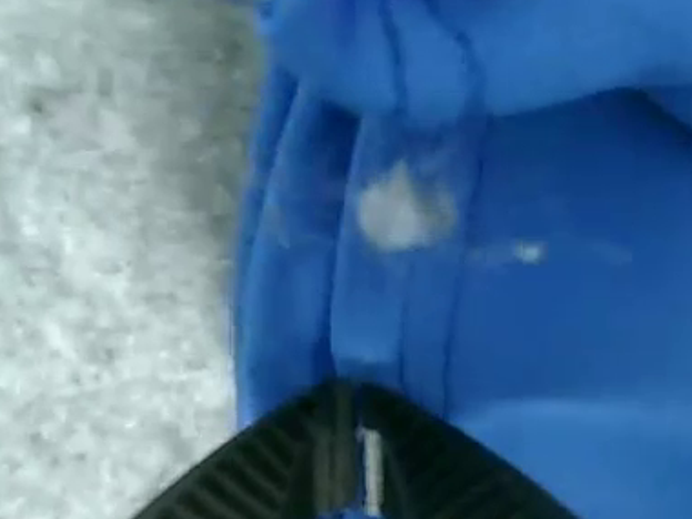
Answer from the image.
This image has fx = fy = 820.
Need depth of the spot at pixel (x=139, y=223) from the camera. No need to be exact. 11 centimeters
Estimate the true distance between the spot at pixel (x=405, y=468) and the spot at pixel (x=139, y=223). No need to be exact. 5 centimeters
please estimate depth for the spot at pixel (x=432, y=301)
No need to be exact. 11 centimeters
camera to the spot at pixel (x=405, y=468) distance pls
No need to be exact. 11 centimeters
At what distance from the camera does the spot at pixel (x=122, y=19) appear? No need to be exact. 10 centimeters
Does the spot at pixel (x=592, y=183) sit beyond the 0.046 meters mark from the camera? Yes
